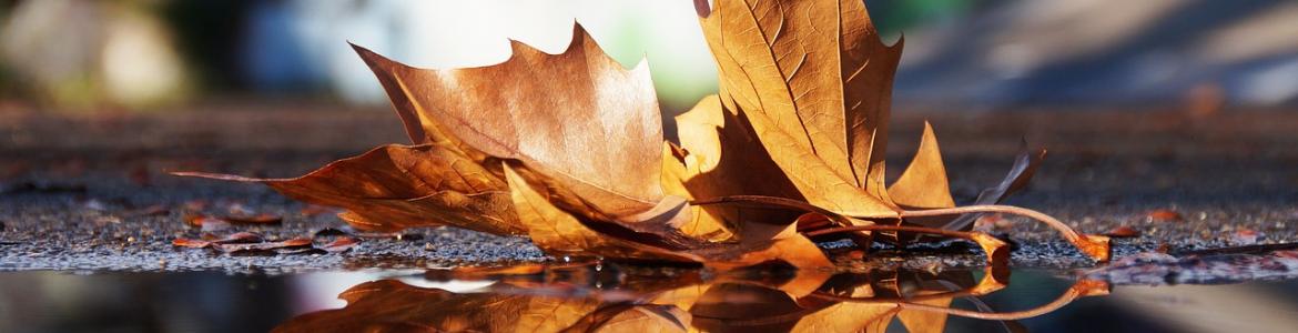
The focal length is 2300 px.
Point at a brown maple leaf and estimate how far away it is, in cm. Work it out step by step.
Position in the image: (537, 161)
Edge pixels: (211, 177), (823, 255)
Apparent size = sqrt((823 - 211)^2 + (255 - 177)^2) = 617 px
Physical size ≈ 11.9 cm
Depth = focal length * physical size / apparent size = 2300 * 11.9 / 617 = 44.4 cm
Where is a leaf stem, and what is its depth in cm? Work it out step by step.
Position in the image: (1068, 233)
Edge pixels: (858, 218), (1107, 243)
Apparent size = sqrt((1107 - 858)^2 + (243 - 218)^2) = 250 px
Physical size ≈ 4.9 cm
Depth = focal length * physical size / apparent size = 2300 * 4.9 / 250 = 45.1 cm
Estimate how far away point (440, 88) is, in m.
0.436
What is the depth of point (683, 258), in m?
0.437
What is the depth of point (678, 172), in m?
0.463
